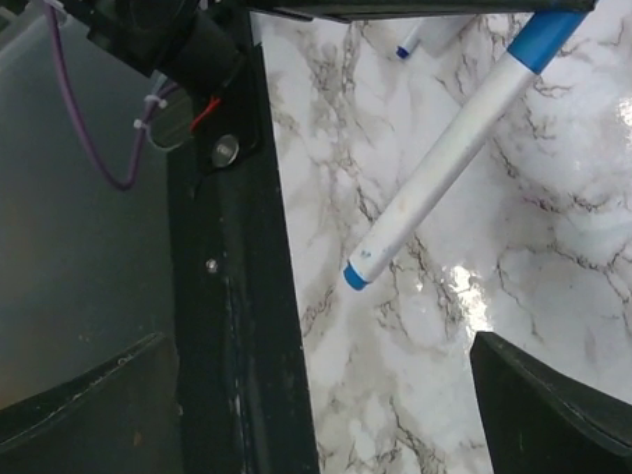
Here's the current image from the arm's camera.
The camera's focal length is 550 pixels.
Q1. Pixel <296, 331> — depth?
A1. It's about 0.392 m away.

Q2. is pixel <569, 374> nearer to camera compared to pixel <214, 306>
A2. Yes.

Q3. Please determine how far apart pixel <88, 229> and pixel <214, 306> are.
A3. I'd say 0.214 m.

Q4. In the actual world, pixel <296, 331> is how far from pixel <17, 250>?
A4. They're about 0.426 m apart.

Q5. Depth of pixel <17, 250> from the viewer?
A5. Estimated at 0.652 m.

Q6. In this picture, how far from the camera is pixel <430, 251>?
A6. It's 0.350 m away.

